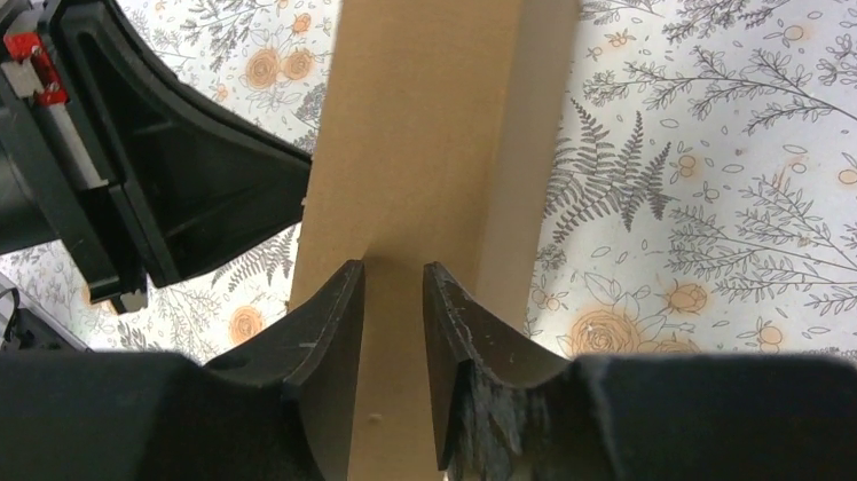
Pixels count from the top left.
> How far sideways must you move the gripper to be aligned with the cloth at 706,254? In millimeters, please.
Right by 188 mm
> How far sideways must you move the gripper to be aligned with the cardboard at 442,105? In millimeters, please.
Right by 17 mm
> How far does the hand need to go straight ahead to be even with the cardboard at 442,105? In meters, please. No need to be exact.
0.05 m
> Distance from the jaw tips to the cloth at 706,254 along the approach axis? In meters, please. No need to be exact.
0.09 m
